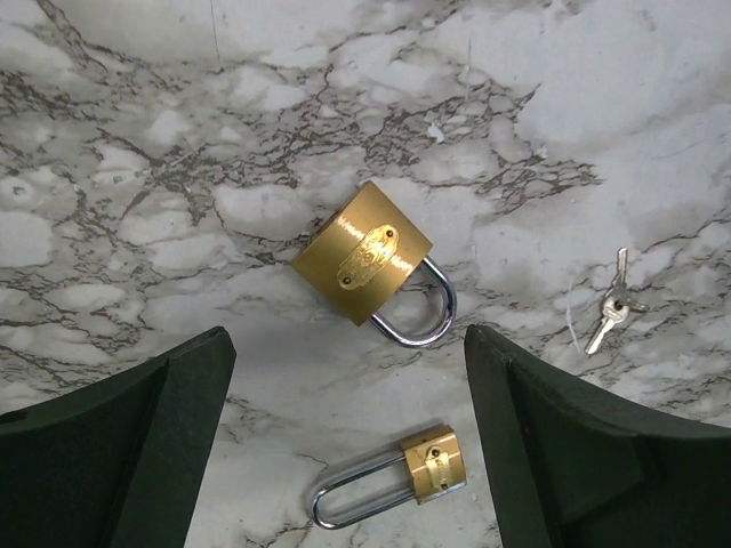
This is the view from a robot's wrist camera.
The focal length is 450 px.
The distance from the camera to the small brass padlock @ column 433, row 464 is 8.0 inches.
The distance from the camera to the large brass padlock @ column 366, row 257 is 7.2 inches.
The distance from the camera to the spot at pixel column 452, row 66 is 7.9 inches.
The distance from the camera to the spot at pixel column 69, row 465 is 2.7 inches.
